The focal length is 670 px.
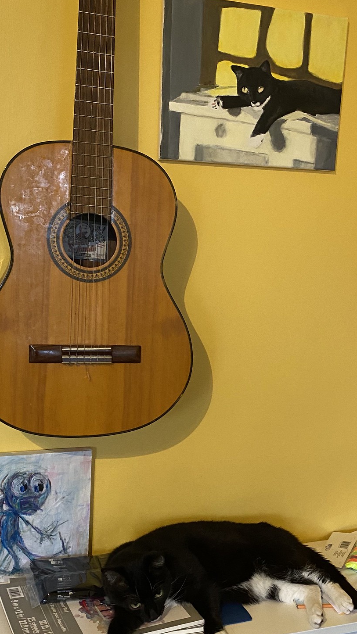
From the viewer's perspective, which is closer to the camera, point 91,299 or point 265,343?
point 91,299

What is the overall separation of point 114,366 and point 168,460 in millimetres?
359

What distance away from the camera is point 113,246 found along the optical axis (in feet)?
4.46

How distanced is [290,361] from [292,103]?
62 centimetres

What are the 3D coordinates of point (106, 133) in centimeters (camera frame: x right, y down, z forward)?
(-14, -36, 133)

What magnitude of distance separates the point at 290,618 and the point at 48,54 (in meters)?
1.29

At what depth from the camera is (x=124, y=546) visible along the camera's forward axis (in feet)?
4.90

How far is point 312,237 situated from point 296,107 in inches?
12.1

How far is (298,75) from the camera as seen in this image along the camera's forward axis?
61.6 inches

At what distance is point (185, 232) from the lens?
155 cm

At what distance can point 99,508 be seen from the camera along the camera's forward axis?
5.16ft

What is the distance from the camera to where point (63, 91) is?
143 centimetres

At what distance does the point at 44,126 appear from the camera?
4.68ft

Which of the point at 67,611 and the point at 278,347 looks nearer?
the point at 67,611

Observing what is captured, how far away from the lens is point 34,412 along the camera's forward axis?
1341 millimetres

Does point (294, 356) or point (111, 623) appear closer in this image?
point (111, 623)

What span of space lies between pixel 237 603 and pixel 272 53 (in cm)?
124

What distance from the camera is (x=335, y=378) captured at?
5.70 ft

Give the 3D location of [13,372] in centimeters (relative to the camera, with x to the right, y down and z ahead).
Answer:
(-32, 11, 133)

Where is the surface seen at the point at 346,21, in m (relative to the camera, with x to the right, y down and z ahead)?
(0.39, -0.69, 1.60)

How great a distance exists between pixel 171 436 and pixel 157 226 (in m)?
0.53
